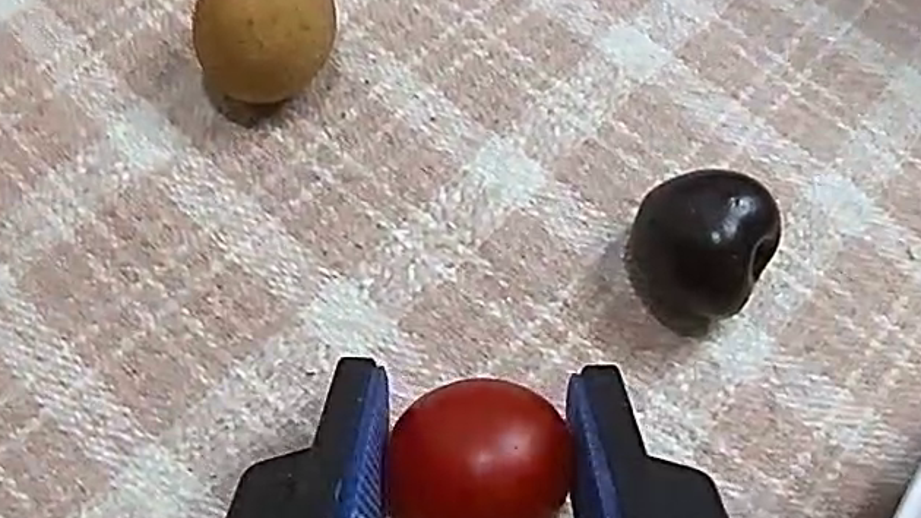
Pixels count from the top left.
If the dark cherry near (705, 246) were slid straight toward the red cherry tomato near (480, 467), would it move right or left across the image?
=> Left.
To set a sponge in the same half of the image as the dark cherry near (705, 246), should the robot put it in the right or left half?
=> Right.
